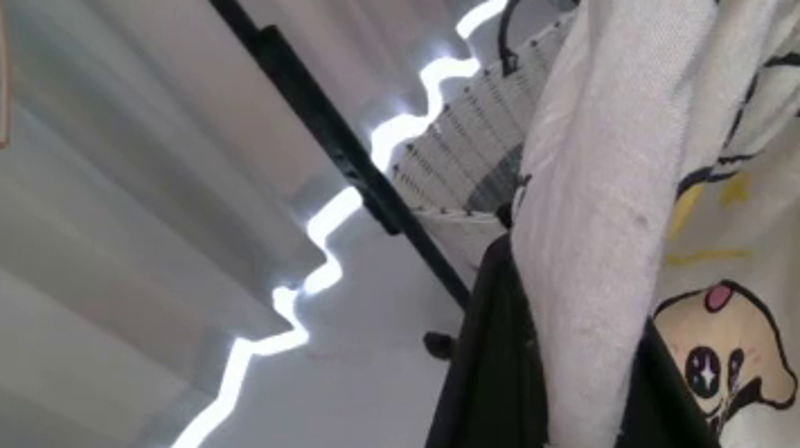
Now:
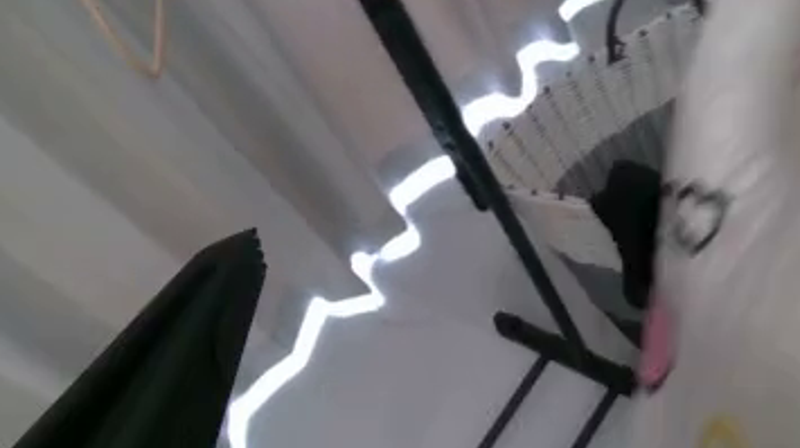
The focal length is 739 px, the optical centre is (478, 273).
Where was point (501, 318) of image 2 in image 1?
[431, 338]
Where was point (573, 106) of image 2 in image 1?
[474, 121]
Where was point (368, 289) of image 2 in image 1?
[291, 325]
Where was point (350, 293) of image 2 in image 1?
[273, 331]
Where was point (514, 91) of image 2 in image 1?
[421, 110]
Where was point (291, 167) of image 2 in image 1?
[197, 210]
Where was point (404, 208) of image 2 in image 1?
[323, 239]
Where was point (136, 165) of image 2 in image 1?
[28, 224]
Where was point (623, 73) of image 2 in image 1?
[519, 83]
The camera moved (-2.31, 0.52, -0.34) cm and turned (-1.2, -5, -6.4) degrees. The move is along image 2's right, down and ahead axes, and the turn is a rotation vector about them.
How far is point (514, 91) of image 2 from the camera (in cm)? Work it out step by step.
Same point in image 1: (421, 110)
Lens distortion: small
With the camera's turn undone = (421, 110) rotated by (1.2, 5, 6.4) degrees = (505, 92)
Disparity in x = 505 − 514 = -9 px, too small to triangulate
Depth by eye ≈ 169.6 cm
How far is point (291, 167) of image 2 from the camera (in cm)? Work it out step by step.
Same point in image 1: (197, 210)
Lens distortion: small
With the camera's turn undone = (197, 210) rotated by (1.2, 5, 6.4) degrees = (277, 170)
Disparity in x = 277 − 291 = -14 px
Pixels from centre = 277 − 478 = -201 px
Depth = (focal length × move right − pixels from centre × move ahead) / disparity = (739 × (-2.31) − (-201) × (-0.34)) / (-14) = (-1707.09 − 68.34) / (-14) = -1775.43 / (-14) = 126.8 cm
